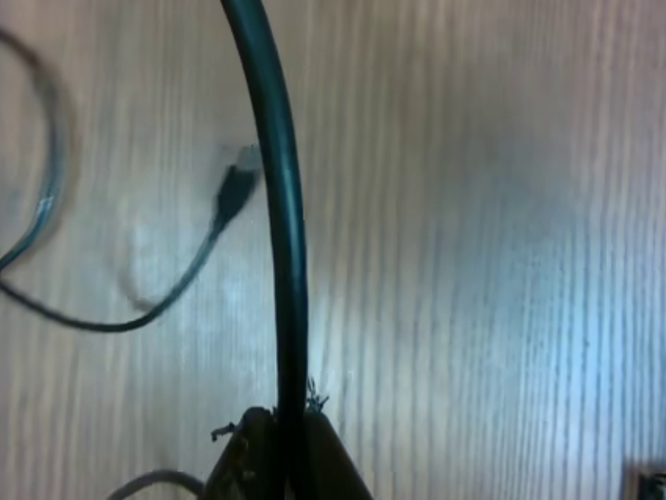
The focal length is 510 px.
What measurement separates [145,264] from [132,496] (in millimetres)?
135

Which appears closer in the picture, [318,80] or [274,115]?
[274,115]

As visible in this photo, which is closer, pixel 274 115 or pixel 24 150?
pixel 274 115

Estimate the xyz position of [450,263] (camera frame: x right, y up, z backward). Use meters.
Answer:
(0.064, -0.007, -0.285)

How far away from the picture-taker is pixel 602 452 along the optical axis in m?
0.300

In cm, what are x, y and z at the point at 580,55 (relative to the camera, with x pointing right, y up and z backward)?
(13.2, 10.4, -28.0)

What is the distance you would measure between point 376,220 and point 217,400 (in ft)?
0.439

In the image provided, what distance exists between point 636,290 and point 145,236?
274 mm

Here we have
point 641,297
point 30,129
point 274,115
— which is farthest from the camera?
point 641,297

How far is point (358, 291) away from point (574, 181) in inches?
5.18

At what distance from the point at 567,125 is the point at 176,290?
231 mm

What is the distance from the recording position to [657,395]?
11.76 inches

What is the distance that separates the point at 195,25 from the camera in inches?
10.46

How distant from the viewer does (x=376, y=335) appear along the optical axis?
0.939 ft

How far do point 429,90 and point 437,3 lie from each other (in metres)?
0.045

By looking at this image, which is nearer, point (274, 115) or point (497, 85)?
point (274, 115)

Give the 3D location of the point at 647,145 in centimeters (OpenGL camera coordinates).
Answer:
(17.1, 5.7, -28.7)

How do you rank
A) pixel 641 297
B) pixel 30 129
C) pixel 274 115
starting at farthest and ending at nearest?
1. pixel 641 297
2. pixel 30 129
3. pixel 274 115

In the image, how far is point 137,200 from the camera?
0.890 feet

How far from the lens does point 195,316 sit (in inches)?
10.97

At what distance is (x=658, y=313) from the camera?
295 mm

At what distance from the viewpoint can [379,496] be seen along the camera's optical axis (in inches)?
11.60

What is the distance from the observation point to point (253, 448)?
7.4 cm
